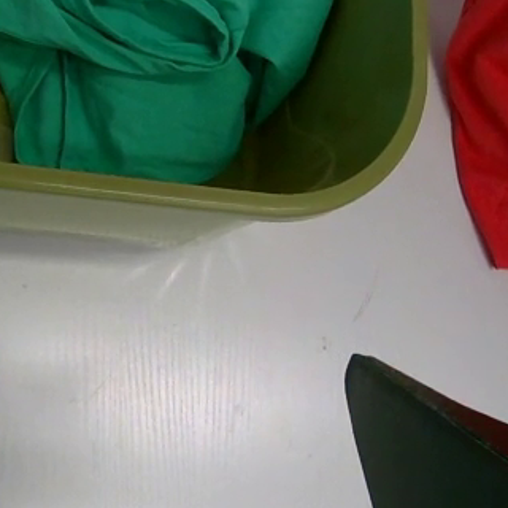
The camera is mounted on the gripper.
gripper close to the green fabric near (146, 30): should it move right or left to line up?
Left

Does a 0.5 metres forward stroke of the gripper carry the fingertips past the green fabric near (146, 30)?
Yes

